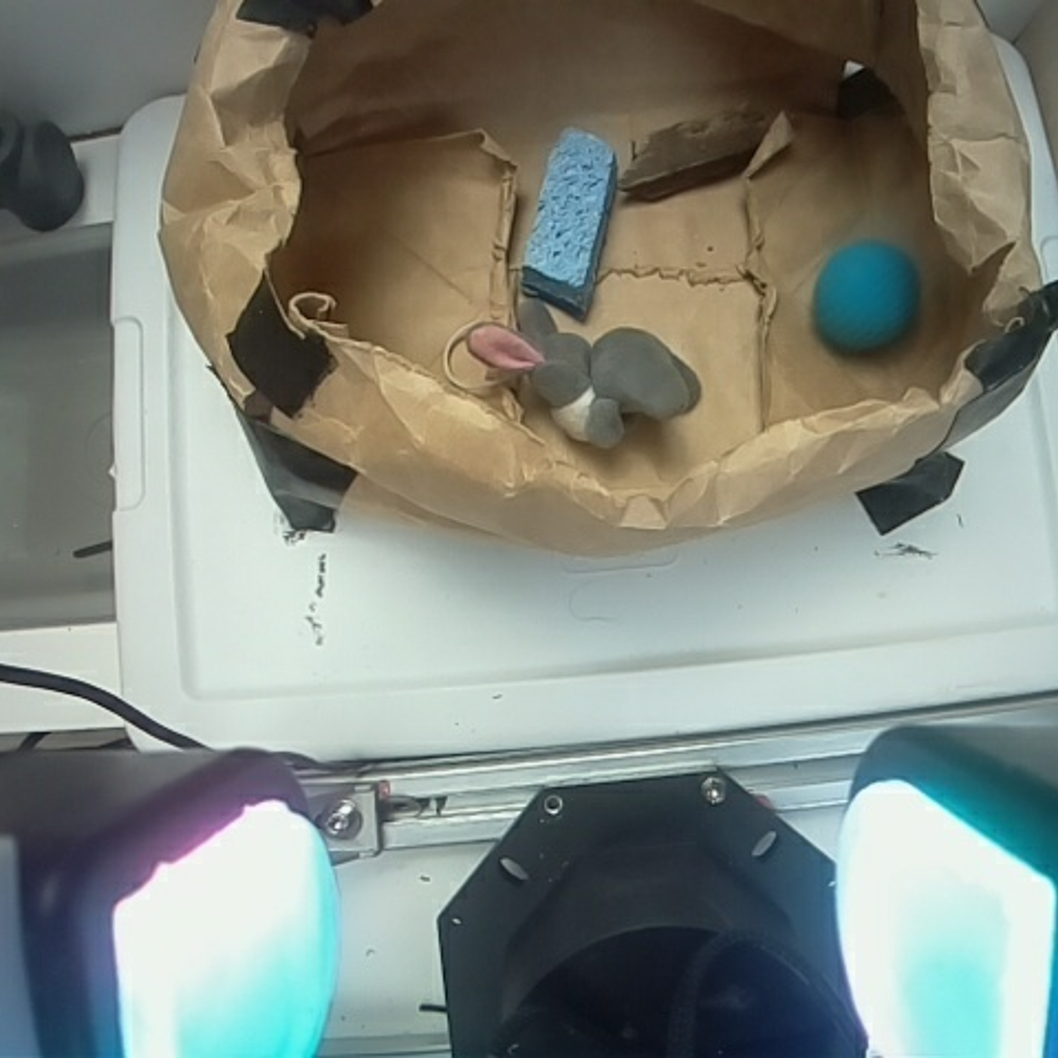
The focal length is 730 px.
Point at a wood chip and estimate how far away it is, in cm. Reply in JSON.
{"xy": [695, 153], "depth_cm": 29.5}
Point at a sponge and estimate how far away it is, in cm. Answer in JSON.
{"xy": [574, 219], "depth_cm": 28.5}
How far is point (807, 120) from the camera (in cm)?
29.7
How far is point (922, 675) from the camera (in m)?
0.283
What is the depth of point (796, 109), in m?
0.299
